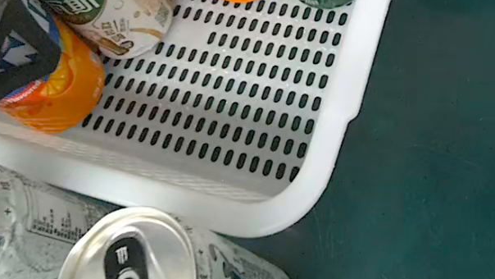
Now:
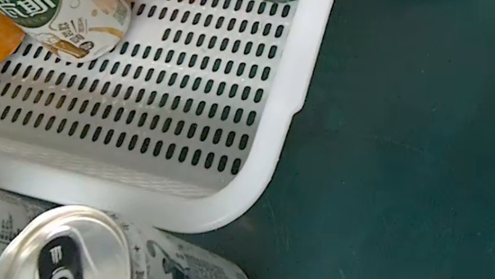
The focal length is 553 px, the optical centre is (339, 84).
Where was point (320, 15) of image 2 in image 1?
[374, 23]
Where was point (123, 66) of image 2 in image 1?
[169, 68]
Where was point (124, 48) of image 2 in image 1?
[170, 51]
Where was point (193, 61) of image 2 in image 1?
[238, 64]
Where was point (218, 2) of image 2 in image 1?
[263, 6]
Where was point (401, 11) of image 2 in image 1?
[447, 19]
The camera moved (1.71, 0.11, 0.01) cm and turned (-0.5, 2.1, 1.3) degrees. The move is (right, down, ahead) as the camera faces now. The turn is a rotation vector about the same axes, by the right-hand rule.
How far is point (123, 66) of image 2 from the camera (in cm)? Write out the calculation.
In image 1: (169, 68)
Lens distortion: small
With the camera's turn undone = (169, 68) rotated by (0.5, -2.1, -1.3) degrees = (146, 67)
Parallax in x = 146 - 123 = 23 px
Pixels from centre = 146 - 339 = -193 px
Depth = (focal length * move right - pixels from centre * move ahead) / parallax = (553 * 1.71 - (-193) * 0.01) / 23 = (945.63 - (-1.93)) / 23 = 947.56 / 23 = 41.2 cm
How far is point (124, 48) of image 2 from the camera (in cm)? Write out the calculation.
In image 1: (170, 51)
Lens distortion: small
With the camera's turn undone = (170, 51) rotated by (0.5, -2.1, -1.3) degrees = (147, 50)
Parallax in x = 147 - 124 = 23 px
Pixels from centre = 147 - 339 = -192 px
Depth = (focal length * move right - pixels from centre * move ahead) / parallax = (553 * 1.71 - (-192) * 0.01) / 23 = (945.63 - (-1.92)) / 23 = 947.55 / 23 = 41.2 cm
